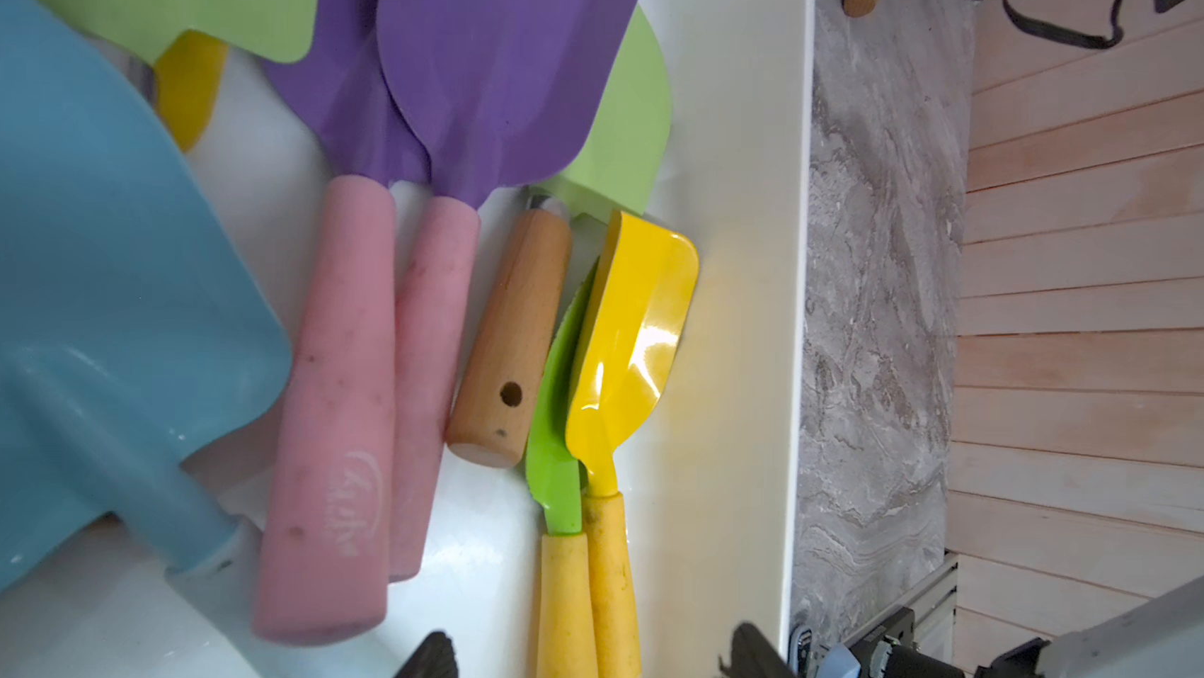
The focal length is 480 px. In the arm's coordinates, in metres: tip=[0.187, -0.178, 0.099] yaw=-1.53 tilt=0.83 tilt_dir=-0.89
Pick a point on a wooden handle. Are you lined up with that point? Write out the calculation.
Wooden handle: pixel (499, 391)
Where the gripper would land if it went straight down: (426, 539)
Gap right in the picture ~ 0.008 m
Gap up in the picture ~ 0.047 m
Picture right, in the arm's axes = (cos(yaw), sin(yaw)) = (cos(-1.53), sin(-1.53)) = (0.041, -0.999)
Picture up, in the arm's axes = (-sin(yaw), cos(yaw)) = (0.999, 0.041)
Move = gap right * picture right + gap up * picture up = 0.008 * (0.041, -0.999) + 0.047 * (0.999, 0.041) = (0.047, -0.006) m
Target = tip + move = (0.187, -0.178) + (0.047, -0.006) = (0.234, -0.184) m
Distance to move = sqrt(0.047**2 + (-0.006)**2) = 0.047 m
Lined up (within 0.02 m)? 0.047 >= 0.02, so no
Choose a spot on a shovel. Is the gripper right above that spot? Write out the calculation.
Shovel: pixel (650, 261)
Where the gripper would land if it went straight down: (426, 539)
Gap right in the picture ~ 0.073 m
Gap up in the picture ~ 0.091 m
Picture right, in the arm's axes = (cos(yaw), sin(yaw)) = (cos(-1.53), sin(-1.53)) = (0.041, -0.999)
Picture up, in the arm's axes = (-sin(yaw), cos(yaw)) = (0.999, 0.041)
Move = gap right * picture right + gap up * picture up = 0.073 * (0.041, -0.999) + 0.091 * (0.999, 0.041) = (0.094, -0.069) m
Target = tip + move = (0.187, -0.178) + (0.094, -0.069) = (0.281, -0.247) m
Distance to move = sqrt(0.094**2 + (-0.069)**2) = 0.117 m
Lined up (within 0.02 m)? 0.117 >= 0.02, so no
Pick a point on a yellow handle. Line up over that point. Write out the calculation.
Yellow handle: pixel (574, 633)
Where the gripper would land if it went straight down: (426, 539)
Gap right in the picture ~ 0.043 m
Gap up in the picture ~ -0.034 m
Picture right, in the arm's axes = (cos(yaw), sin(yaw)) = (cos(-1.53), sin(-1.53)) = (0.041, -0.999)
Picture up, in the arm's axes = (-sin(yaw), cos(yaw)) = (0.999, 0.041)
Move = gap right * picture right + gap up * picture up = 0.043 * (0.041, -0.999) + (-0.034) * (0.999, 0.041) = (-0.032, -0.044) m
Target = tip + move = (0.187, -0.178) + (-0.032, -0.044) = (0.155, -0.222) m
Distance to move = sqrt((-0.032)**2 + (-0.044)**2) = 0.054 m
Lined up already (within 0.02 m)? 0.054 >= 0.02, so no
